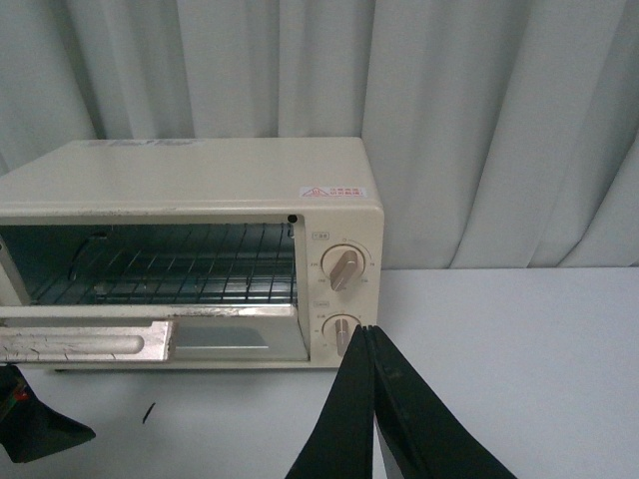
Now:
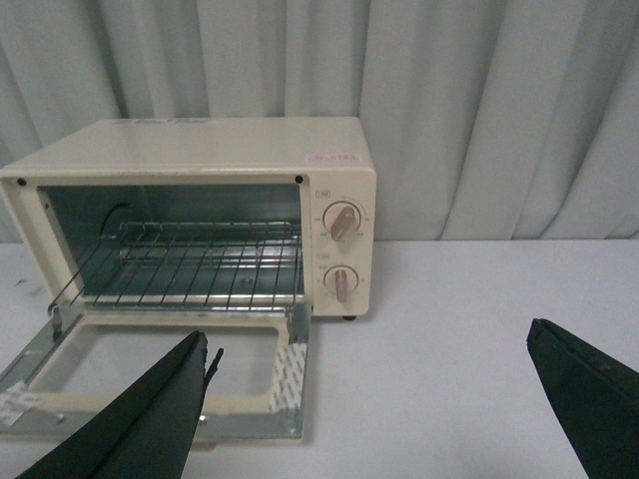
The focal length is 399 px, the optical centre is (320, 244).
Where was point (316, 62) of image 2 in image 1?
[315, 78]
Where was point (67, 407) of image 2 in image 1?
hidden
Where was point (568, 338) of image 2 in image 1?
on the gripper
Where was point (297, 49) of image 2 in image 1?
[295, 65]
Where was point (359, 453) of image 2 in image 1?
out of view
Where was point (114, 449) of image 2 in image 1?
on the gripper
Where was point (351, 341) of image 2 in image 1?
hidden
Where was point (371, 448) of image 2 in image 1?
out of view
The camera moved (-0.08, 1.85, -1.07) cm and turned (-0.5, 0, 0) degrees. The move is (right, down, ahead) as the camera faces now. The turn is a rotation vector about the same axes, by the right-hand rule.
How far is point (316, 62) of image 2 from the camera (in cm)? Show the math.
Same point in image 1: (315, 78)
Lens distortion: small
With the camera's turn undone = (315, 78) rotated by (0.5, 0, 0) degrees = (315, 74)
Disparity in y = 74 - 62 = 12 px
Pixels from centre = 74 - 244 = -170 px
Depth = (focal length * move down - pixels from centre * move ahead) / disparity = (399 * 1.85 - (-170) * (-1.07)) / 12 = (738.15 - 181.9) / 12 = 556.25 / 12 = 46.4 cm
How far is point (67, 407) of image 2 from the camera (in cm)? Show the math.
Same point in image 1: hidden, so can't triangulate
Estimated depth ~ 35.1 cm
